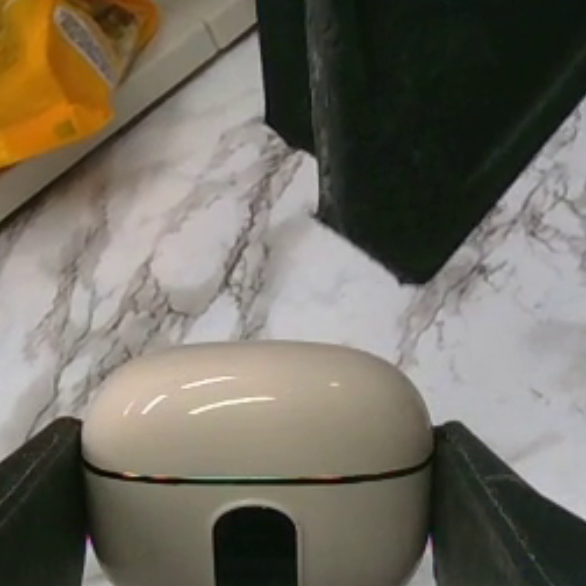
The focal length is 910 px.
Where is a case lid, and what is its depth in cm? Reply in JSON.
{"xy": [261, 408], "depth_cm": 12.8}
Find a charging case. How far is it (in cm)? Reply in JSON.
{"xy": [256, 473], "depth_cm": 12.8}
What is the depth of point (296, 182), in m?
0.480
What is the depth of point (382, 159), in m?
0.095
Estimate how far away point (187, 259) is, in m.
0.465
